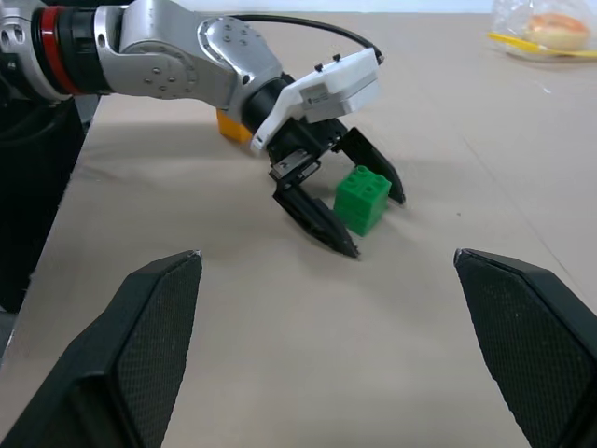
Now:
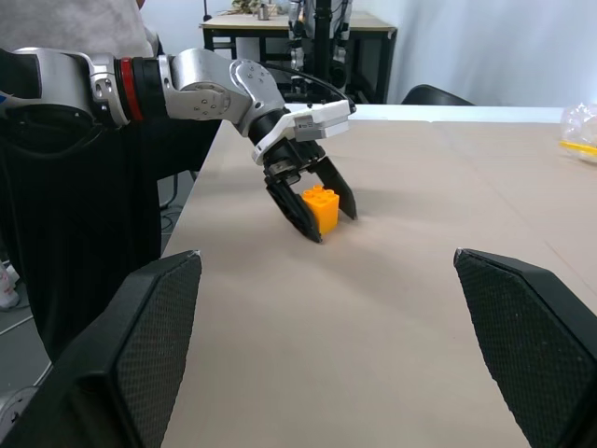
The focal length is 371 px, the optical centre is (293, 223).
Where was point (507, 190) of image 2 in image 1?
[432, 86]
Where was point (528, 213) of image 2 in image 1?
[448, 108]
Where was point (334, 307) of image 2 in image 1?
[258, 206]
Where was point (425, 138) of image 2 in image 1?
[358, 31]
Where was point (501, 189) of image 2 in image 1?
[426, 84]
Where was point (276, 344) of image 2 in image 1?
[202, 245]
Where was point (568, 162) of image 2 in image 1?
[492, 56]
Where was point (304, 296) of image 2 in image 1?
[229, 198]
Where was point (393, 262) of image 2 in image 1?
hidden
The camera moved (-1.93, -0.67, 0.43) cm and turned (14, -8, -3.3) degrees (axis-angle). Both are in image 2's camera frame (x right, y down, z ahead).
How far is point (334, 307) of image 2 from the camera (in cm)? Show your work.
In image 1: (258, 206)
Lens distortion: small
Corrected for the turn = (258, 206) rotated by (-14, 8, 3.3) degrees = (308, 297)
Parallax in x = 308 - 334 = -26 px
Pixels from centre = 308 - 293 = 15 px
Depth = (focal length * move right - pixels from centre * move ahead) / parallax = (371 * (-1.93) - 15 * 0.43) / (-26) = (-716.03 - 6.45) / (-26) = -722.48 / (-26) = 27.8 cm
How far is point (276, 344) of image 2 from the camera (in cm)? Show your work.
In image 1: (202, 245)
Lens distortion: small
Corrected for the turn = (202, 245) rotated by (-14, 8, 3.3) degrees = (249, 334)
Parallax in x = 249 - 276 = -27 px
Pixels from centre = 249 - 293 = -44 px
Depth = (focal length * move right - pixels from centre * move ahead) / parallax = (371 * (-1.93) - (-44) * 0.43) / (-27) = (-716.03 - (-18.92)) / (-27) = -697.11 / (-27) = 25.8 cm
